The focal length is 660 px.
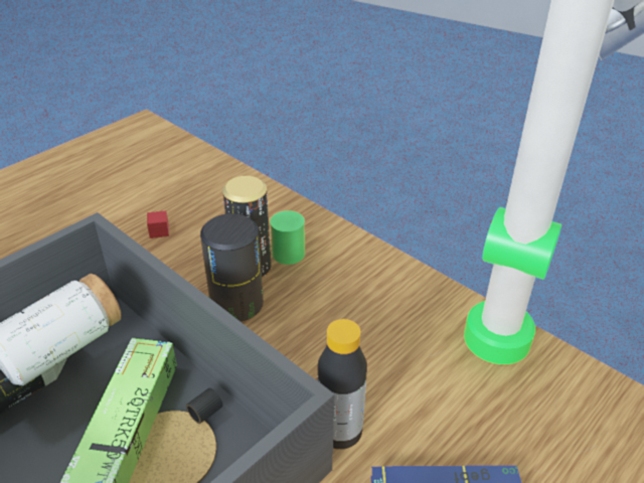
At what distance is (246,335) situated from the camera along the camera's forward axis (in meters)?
0.623

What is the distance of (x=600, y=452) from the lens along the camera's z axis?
66.4 cm

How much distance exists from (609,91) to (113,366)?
247.2 centimetres

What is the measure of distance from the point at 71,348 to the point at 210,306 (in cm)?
14.7

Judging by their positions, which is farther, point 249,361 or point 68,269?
point 68,269

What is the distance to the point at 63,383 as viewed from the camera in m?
0.723

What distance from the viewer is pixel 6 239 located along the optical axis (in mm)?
921

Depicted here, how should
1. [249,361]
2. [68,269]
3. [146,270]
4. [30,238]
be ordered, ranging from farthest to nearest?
1. [30,238]
2. [68,269]
3. [146,270]
4. [249,361]

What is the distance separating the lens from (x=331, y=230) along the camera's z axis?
940 millimetres

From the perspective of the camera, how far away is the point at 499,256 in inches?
26.34

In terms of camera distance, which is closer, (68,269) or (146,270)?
(146,270)

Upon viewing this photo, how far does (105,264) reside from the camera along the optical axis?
2.627ft

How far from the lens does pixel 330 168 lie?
2191 mm

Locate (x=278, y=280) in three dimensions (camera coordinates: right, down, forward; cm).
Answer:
(-5.7, 5.1, 85.9)

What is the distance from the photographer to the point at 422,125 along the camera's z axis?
2420 mm

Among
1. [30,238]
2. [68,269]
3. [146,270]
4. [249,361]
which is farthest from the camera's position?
[30,238]

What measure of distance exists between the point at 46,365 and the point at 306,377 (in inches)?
10.37

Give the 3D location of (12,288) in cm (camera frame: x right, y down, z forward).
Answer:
(-33.9, 5.1, 71.9)

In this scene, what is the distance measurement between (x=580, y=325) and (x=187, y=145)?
1085 millimetres

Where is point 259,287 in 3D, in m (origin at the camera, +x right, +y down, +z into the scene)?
(-0.075, 0.055, 0.787)

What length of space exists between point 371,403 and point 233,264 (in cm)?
21.5

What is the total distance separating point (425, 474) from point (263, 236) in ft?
1.130

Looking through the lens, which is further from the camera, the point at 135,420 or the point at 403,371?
the point at 403,371
